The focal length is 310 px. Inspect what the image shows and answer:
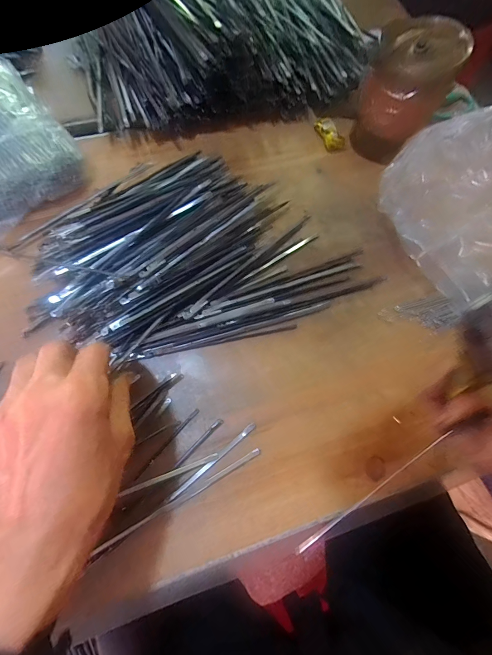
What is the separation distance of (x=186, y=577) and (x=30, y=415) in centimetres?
18.2

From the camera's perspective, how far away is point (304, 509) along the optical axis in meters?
0.27

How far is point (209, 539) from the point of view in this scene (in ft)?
0.84

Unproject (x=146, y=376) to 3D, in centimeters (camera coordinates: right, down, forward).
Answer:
(-9.3, 4.6, 29.2)

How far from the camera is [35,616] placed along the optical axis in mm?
141

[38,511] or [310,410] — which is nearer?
[38,511]

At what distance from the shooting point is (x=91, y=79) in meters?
0.38

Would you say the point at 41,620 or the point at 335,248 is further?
the point at 335,248

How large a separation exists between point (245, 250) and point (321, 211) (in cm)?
11.2

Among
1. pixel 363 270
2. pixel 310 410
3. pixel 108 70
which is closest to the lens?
pixel 310 410

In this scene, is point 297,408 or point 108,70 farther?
point 108,70

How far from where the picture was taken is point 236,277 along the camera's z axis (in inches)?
12.55

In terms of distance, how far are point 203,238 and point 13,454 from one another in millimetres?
230

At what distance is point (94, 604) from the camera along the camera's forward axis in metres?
0.23

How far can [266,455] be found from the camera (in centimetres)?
27.9

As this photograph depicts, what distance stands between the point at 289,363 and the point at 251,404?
0.05 meters

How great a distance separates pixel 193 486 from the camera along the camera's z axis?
0.27 m

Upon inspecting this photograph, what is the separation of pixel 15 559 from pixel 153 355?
0.556 feet

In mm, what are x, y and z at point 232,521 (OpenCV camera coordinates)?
(-12, 164, 263)

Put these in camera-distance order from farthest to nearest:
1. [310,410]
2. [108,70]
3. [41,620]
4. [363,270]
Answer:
[108,70], [363,270], [310,410], [41,620]

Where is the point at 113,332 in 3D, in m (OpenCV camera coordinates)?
(-0.118, 0.004, 0.279)

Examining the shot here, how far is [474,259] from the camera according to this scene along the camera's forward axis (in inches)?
11.68

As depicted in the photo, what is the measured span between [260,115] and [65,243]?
28.2cm
